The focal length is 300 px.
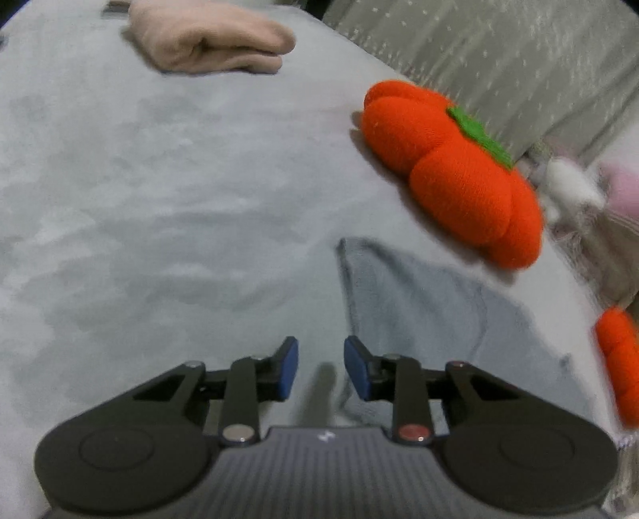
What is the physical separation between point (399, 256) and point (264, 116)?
0.22m

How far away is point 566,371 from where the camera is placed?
355mm

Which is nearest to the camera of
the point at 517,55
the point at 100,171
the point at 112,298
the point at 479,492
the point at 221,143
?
the point at 479,492

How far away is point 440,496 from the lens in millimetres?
39

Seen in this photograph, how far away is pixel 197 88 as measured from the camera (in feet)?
0.94

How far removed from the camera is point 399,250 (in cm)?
26.6

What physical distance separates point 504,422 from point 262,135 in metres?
0.31

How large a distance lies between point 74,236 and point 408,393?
0.20m

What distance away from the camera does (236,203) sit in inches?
8.50

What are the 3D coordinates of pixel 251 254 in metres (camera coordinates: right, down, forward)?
(-0.051, -0.012, 0.197)

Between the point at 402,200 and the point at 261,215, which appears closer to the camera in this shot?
the point at 261,215

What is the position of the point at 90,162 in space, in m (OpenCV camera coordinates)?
(-0.184, -0.086, 0.165)

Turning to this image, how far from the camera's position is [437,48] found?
1608mm

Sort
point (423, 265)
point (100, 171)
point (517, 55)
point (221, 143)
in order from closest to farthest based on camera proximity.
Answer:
point (100, 171) → point (221, 143) → point (423, 265) → point (517, 55)

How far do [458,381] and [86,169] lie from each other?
10.30 inches

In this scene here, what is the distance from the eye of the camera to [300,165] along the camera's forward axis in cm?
28.2

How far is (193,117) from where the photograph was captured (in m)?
0.25

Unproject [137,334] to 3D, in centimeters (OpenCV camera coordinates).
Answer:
(-10.0, 3.3, 13.2)

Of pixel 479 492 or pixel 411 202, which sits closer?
pixel 479 492

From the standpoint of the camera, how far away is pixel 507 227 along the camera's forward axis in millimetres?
329

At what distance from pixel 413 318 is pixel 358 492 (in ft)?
0.67

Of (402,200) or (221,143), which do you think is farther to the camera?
(402,200)

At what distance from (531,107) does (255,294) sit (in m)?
2.47
